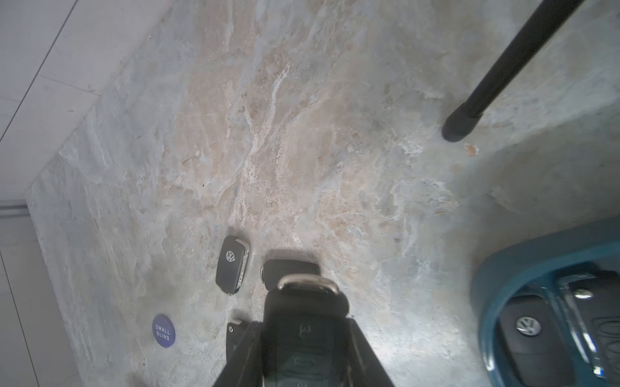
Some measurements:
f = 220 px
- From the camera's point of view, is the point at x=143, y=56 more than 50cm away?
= No.
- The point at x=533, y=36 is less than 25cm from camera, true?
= Yes.
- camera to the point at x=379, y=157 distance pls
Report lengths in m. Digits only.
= 0.200
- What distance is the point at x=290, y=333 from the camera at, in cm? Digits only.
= 7.9
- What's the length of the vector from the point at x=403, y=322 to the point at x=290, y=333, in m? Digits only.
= 0.173
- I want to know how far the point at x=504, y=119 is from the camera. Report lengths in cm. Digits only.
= 16.3
